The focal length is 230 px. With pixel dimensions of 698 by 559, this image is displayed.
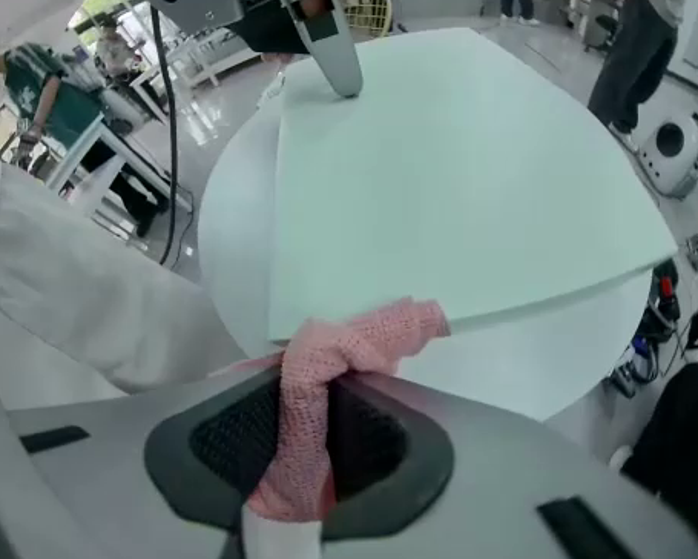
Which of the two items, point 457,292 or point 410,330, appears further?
point 457,292

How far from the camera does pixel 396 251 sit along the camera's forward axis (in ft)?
0.46

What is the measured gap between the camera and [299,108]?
178 millimetres

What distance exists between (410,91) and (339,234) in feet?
0.49

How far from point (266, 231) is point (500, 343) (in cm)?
20.0

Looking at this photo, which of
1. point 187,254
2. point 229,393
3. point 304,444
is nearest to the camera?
point 229,393

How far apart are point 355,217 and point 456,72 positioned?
7.18 inches

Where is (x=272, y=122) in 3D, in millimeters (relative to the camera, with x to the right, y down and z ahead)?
(-101, -220, 268)

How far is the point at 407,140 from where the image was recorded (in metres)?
0.15

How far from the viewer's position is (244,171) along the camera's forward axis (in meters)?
0.24

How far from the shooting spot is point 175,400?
0.192ft

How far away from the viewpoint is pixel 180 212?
1267 mm

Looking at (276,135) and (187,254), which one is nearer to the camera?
(276,135)

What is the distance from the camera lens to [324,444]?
96mm

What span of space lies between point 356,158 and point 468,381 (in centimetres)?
16.4

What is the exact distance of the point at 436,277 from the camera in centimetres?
13.3

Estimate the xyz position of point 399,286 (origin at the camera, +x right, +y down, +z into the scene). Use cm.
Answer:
(2.9, 0.4, 13.5)

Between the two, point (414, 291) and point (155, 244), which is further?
point (155, 244)

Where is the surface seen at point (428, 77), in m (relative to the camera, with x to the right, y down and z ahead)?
(0.082, -0.180, 0.167)

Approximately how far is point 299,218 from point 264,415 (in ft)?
0.39

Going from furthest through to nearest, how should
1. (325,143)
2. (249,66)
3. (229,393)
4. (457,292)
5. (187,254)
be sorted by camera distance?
(249,66) → (187,254) → (325,143) → (457,292) → (229,393)

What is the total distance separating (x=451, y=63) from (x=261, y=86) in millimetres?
2588

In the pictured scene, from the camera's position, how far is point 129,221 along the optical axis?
127.5 centimetres
